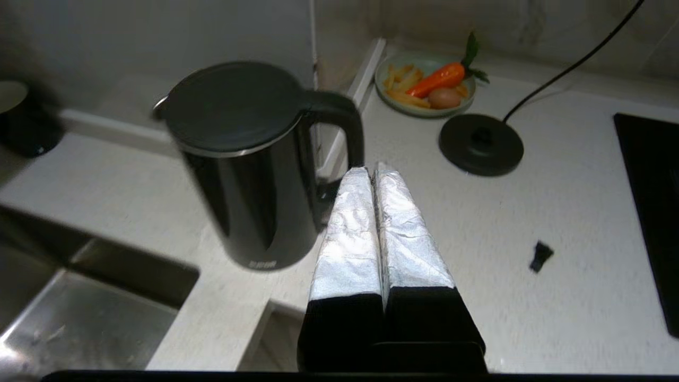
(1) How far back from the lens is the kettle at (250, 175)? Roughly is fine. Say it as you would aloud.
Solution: thirty-one centimetres
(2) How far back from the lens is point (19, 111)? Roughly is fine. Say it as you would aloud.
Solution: fifty-two centimetres
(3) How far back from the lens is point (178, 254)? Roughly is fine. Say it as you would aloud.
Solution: forty-eight centimetres
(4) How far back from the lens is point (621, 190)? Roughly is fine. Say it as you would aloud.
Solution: fifty-four centimetres
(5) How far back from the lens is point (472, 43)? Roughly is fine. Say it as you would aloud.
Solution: sixty-six centimetres
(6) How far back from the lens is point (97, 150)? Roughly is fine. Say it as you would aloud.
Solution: fifty-nine centimetres
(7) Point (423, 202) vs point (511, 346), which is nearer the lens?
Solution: point (511, 346)
